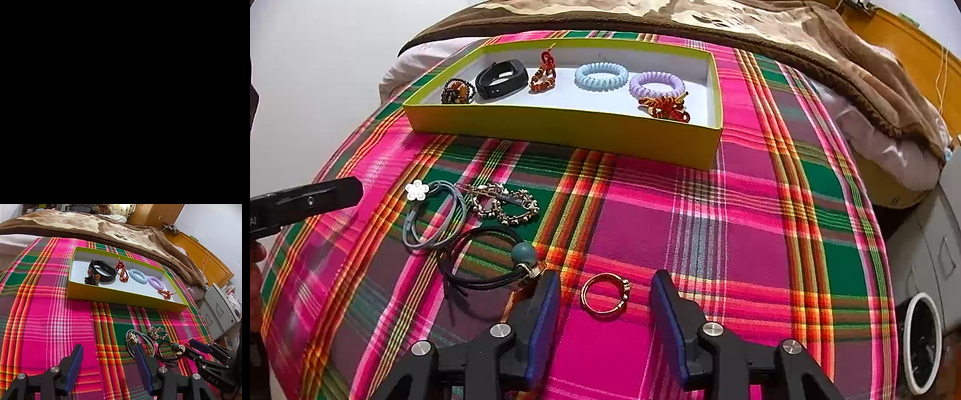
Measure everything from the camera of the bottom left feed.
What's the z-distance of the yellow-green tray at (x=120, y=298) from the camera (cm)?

20.0

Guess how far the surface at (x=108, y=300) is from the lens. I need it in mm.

198

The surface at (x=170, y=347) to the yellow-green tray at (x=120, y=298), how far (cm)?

12.8

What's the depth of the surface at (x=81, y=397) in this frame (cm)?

9.1

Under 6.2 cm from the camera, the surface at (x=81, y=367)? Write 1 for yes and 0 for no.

0

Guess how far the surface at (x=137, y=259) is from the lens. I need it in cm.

41.9

